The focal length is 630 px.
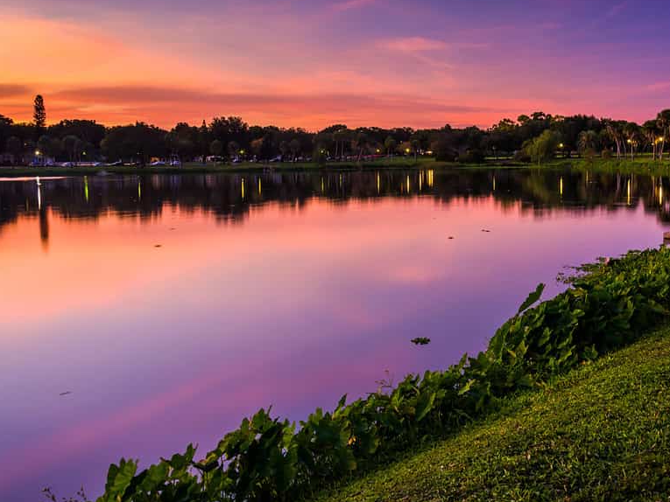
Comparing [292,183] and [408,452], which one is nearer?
[408,452]

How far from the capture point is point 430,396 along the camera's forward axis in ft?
23.8

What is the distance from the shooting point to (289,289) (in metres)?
18.0

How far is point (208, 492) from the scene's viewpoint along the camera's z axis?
559cm

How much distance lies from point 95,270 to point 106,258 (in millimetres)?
2394

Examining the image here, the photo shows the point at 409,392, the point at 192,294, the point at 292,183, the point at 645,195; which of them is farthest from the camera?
the point at 292,183

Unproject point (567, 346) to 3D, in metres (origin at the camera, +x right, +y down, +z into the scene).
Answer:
(3.46, 1.43, 9.27)

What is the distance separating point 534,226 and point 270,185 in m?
43.6

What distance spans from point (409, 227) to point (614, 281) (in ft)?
62.1

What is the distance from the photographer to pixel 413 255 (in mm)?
23231

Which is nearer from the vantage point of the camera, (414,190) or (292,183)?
(414,190)

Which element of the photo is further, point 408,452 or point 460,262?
point 460,262

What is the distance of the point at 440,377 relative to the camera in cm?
792

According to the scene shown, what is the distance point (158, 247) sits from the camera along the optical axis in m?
26.0

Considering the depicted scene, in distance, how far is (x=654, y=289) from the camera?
36.6 ft

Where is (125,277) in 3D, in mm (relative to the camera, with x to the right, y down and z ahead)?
(-6586, 839, 20207)

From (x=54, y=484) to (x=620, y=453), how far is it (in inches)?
264

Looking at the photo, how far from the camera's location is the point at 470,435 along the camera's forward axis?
6809mm

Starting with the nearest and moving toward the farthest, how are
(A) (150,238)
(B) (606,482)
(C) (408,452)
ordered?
(B) (606,482)
(C) (408,452)
(A) (150,238)

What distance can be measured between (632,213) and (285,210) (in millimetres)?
21302

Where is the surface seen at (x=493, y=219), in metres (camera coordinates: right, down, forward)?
(8.71, -1.76, 34.31)

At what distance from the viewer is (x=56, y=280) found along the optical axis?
788 inches

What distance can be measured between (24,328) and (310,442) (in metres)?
10.8
